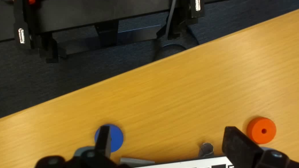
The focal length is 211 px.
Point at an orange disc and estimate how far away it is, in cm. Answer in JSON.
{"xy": [257, 130], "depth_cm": 28.6}
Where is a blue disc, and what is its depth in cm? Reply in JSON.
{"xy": [117, 140], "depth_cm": 27.2}
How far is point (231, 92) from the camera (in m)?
0.286
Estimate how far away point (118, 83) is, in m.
0.274
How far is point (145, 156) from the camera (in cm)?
29.2
